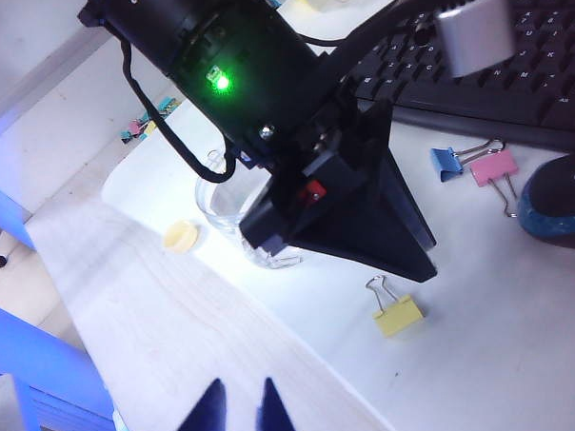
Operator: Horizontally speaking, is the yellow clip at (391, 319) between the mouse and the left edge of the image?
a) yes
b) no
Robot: a) yes
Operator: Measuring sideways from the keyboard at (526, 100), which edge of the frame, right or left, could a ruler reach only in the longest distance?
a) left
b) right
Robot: a) left
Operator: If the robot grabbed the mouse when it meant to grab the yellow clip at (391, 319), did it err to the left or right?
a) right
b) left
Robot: a) right
